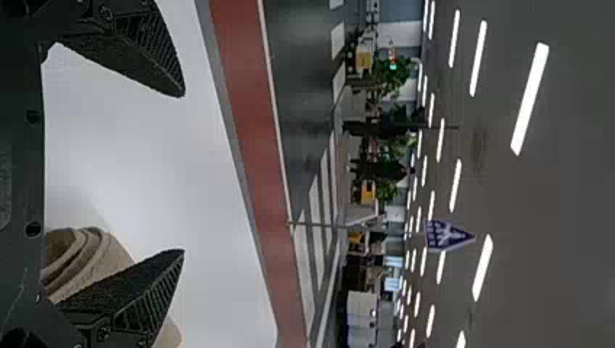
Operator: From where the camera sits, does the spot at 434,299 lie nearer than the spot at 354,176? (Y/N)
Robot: Y
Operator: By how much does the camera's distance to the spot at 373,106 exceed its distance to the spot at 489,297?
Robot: 15.4 ft
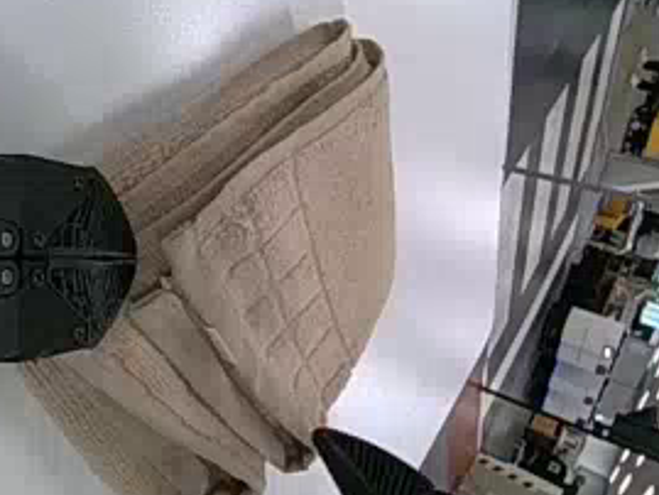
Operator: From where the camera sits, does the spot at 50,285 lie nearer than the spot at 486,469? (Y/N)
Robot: Y
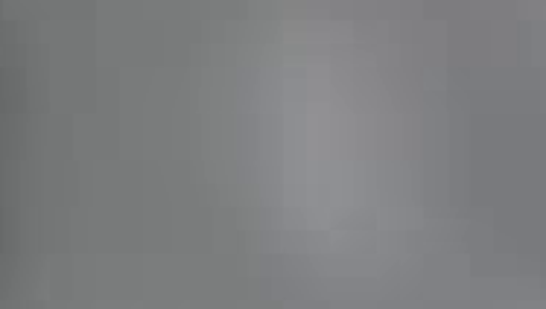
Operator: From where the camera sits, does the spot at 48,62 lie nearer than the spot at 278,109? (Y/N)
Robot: Y
